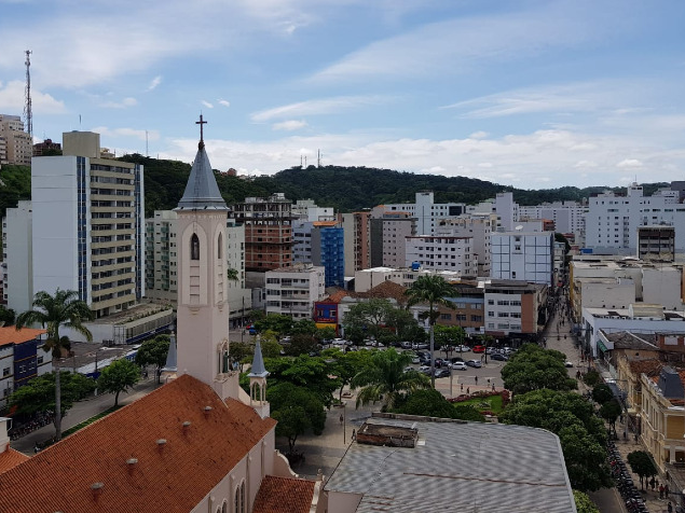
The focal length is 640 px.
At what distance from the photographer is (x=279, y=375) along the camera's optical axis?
49.5 meters

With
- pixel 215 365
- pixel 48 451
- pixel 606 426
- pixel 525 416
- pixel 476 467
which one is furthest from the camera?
pixel 606 426

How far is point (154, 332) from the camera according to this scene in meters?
77.9

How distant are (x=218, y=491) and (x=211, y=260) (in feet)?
34.7

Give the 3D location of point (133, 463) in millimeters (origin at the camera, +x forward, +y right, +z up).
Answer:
(20104, -6605, -6555)

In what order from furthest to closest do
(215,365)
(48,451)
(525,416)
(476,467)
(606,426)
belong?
(606,426) → (525,416) → (215,365) → (476,467) → (48,451)

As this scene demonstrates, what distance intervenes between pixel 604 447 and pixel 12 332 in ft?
144

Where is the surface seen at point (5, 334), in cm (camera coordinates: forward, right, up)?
(4985, -2645, -615)

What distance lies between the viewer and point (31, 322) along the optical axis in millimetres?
38393

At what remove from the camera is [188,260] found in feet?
97.0

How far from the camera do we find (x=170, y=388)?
2596cm

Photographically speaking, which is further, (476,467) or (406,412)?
(406,412)

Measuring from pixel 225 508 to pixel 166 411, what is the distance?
424 centimetres

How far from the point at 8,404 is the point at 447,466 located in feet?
123

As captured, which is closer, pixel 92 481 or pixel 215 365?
pixel 92 481

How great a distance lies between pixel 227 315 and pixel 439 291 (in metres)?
26.4

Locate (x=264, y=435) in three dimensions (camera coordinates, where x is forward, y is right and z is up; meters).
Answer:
(29.21, -3.55, -8.20)

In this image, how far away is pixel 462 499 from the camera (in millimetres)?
19697

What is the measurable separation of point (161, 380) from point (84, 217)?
2380cm

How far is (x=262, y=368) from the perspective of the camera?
32104mm

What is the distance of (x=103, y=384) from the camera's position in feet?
173

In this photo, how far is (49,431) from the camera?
47695mm

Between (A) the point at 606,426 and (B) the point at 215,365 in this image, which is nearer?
(B) the point at 215,365
